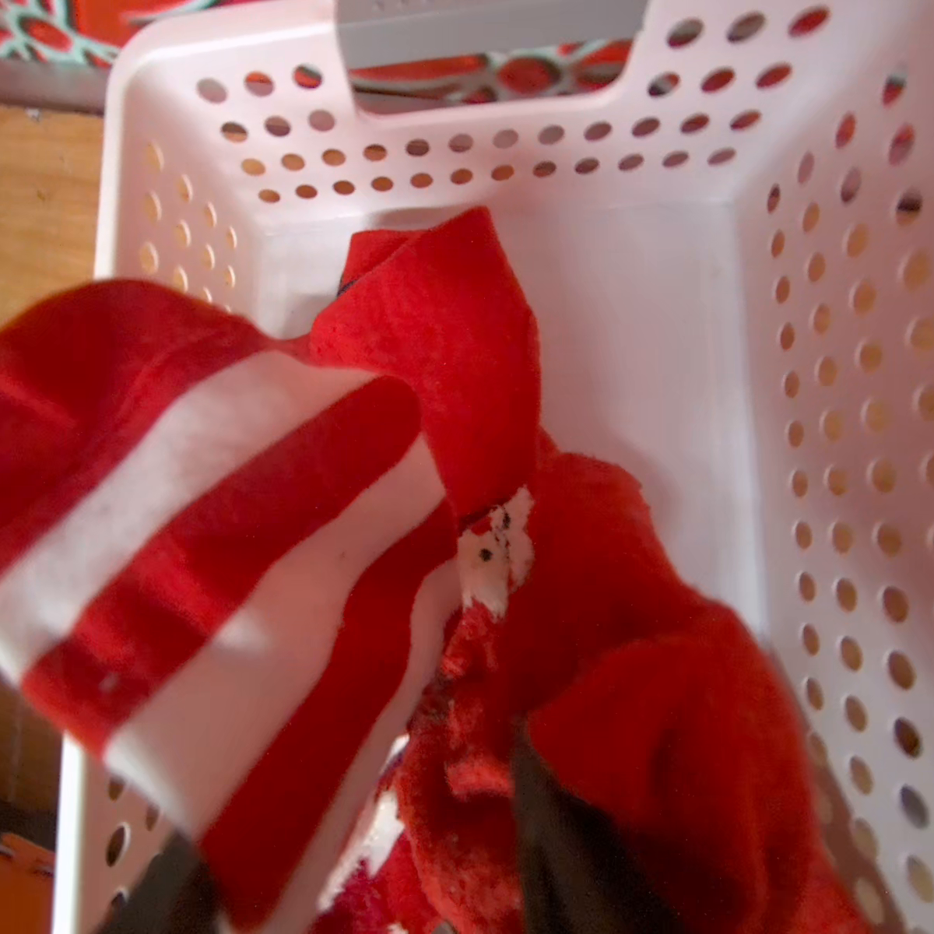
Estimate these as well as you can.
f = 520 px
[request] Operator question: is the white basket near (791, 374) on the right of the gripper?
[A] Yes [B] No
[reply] A
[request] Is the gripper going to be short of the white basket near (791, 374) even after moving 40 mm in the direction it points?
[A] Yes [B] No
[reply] A
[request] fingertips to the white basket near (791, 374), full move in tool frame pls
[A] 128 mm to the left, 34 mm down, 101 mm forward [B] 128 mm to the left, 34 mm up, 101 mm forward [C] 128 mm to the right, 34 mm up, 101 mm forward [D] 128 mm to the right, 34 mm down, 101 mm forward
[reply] C
